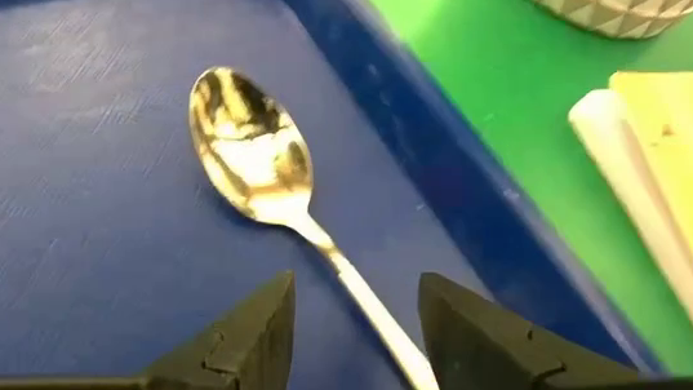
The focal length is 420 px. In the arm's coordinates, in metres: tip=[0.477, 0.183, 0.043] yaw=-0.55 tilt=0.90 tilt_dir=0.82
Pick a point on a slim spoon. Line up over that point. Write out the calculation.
Slim spoon: at (249, 145)
Where the gripper would land: (327, 323)
Error right in the image ≈ -0.032 m
Error up in the image ≈ 0.059 m
Image right, in the arm's axes = (cos(yaw), sin(yaw)) = (cos(-0.55), sin(-0.55)) = (0.853, -0.523)
Image up, in the arm's axes = (-sin(yaw), cos(yaw)) = (0.523, 0.853)
Move = error right × image right + error up × image up = -0.032 × (0.853, -0.523) + 0.059 × (0.523, 0.853) = (0.004, 0.067) m
Target = tip + move = (0.477, 0.183) + (0.004, 0.067) = (0.481, 0.250) m
Length of the move = √(0.004² + 0.067²) = 0.067 m
Lined up before moving (within 0.02 m)? 0.067 ≥ 0.02, so no
